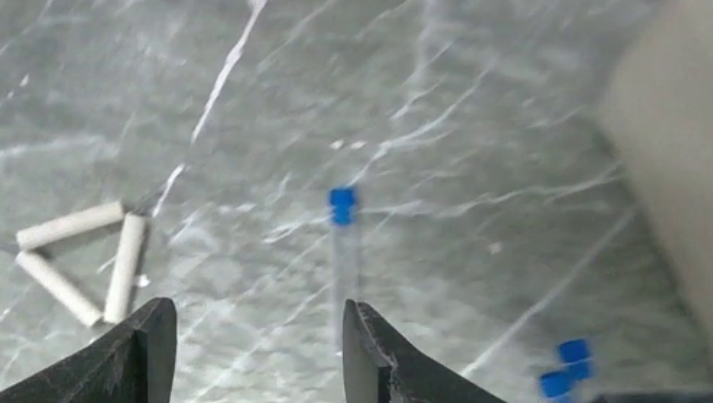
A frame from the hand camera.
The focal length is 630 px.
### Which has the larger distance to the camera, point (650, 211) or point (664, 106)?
Point (650, 211)

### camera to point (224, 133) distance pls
32.3 cm

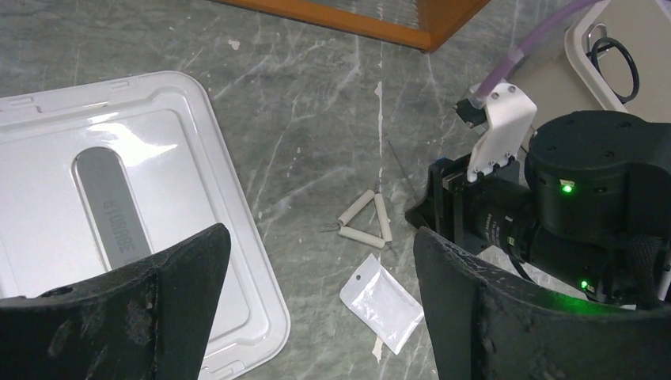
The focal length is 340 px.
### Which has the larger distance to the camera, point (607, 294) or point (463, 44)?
Point (463, 44)

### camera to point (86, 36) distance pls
32.1 cm

